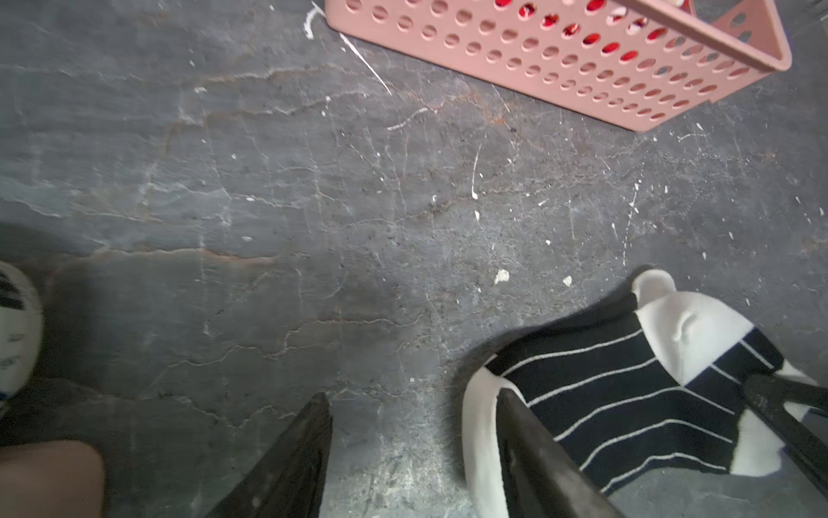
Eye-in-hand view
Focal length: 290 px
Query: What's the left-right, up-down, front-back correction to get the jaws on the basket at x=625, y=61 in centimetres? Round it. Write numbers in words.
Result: right thirteen centimetres / up ten centimetres / forward fifteen centimetres
